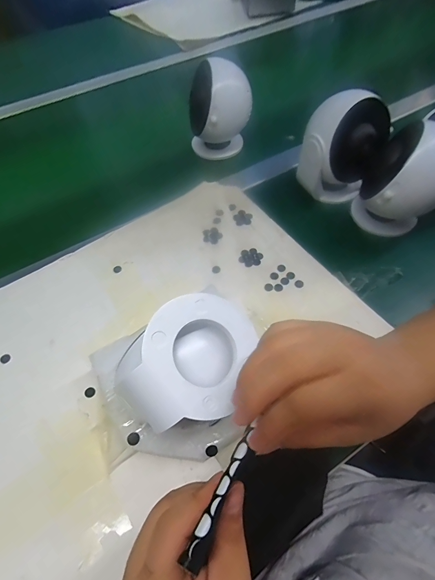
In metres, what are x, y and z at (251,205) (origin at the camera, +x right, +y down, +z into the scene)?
(0.049, -0.121, 0.457)

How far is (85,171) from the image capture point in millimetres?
1079

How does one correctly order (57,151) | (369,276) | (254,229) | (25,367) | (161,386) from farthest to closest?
(57,151), (254,229), (369,276), (25,367), (161,386)

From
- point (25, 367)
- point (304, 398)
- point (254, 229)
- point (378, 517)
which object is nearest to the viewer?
point (304, 398)

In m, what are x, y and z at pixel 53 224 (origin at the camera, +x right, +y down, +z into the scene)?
(-0.570, -0.225, 1.114)

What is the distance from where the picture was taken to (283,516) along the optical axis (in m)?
0.380

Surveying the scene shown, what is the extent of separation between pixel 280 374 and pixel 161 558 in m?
0.105

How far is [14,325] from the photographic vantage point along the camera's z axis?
1.190ft

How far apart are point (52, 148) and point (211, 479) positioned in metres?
1.156

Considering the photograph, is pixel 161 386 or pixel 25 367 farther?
pixel 25 367

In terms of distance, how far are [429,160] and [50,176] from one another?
1.095m

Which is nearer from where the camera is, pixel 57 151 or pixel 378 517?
pixel 378 517

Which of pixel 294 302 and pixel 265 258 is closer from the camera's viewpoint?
pixel 294 302

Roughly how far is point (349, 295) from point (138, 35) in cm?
96.7

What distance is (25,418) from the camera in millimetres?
313

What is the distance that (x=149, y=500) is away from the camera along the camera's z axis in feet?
0.885

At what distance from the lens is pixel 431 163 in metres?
0.340

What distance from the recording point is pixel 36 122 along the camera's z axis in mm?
997

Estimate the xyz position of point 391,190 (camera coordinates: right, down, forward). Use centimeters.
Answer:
(19.4, -11.0, 35.1)

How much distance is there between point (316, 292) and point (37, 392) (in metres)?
0.326

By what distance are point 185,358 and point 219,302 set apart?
0.049m

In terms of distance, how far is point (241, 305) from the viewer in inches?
14.45

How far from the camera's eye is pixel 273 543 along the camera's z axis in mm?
367
